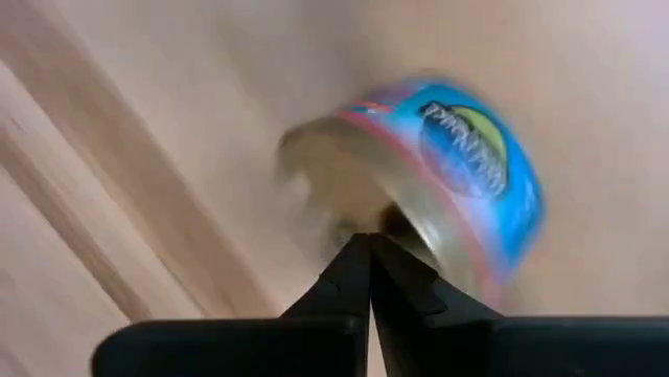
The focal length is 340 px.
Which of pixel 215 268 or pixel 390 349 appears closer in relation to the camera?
pixel 390 349

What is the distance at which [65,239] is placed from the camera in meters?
0.186

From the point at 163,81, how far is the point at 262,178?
66 millimetres

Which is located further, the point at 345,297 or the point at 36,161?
the point at 36,161

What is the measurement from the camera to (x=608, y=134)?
109 mm

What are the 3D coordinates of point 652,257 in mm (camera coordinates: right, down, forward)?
(111, 24, 119)

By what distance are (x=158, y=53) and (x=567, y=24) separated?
16.4 cm

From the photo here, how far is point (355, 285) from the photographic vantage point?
70mm

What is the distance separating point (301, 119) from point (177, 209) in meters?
0.082

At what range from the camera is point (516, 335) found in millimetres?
34

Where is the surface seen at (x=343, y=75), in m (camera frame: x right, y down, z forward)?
(0.002, -0.052, 0.153)

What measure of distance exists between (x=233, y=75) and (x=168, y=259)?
4.15 inches

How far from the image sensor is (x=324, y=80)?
0.155 m

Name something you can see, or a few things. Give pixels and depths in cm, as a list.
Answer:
- blue-labelled tin (459, 179): 10.6 cm

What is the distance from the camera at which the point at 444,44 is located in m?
0.125

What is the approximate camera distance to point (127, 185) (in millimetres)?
175

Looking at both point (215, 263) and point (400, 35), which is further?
point (215, 263)

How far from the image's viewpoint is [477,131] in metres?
0.111
